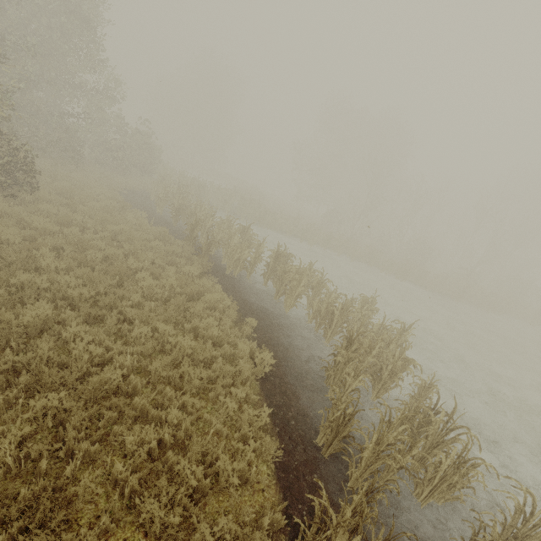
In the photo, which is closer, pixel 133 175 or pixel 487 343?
pixel 487 343

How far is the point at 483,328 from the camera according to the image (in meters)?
20.0

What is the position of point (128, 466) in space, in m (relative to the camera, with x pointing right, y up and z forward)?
(-2.07, -2.85, 3.94)

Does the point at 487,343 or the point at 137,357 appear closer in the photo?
the point at 137,357

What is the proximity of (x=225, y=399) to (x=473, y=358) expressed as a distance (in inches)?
568

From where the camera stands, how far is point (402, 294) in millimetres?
20750

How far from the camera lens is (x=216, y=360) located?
6590mm

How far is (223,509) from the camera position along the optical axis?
406 centimetres

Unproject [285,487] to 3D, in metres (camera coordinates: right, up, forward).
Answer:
(0.26, -3.75, 4.68)

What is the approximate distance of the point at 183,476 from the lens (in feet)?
12.9

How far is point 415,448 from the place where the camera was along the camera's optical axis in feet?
16.7

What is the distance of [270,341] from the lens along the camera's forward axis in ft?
28.0

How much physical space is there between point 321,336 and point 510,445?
6477 mm

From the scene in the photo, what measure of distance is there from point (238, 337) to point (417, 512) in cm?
543

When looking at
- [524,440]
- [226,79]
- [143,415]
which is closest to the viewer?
[143,415]

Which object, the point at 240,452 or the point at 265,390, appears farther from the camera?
the point at 265,390

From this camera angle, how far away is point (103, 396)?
4.85 m

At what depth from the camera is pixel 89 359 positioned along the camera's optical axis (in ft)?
17.5

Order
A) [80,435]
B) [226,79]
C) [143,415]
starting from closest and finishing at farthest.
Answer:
[80,435], [143,415], [226,79]

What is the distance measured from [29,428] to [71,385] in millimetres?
1127
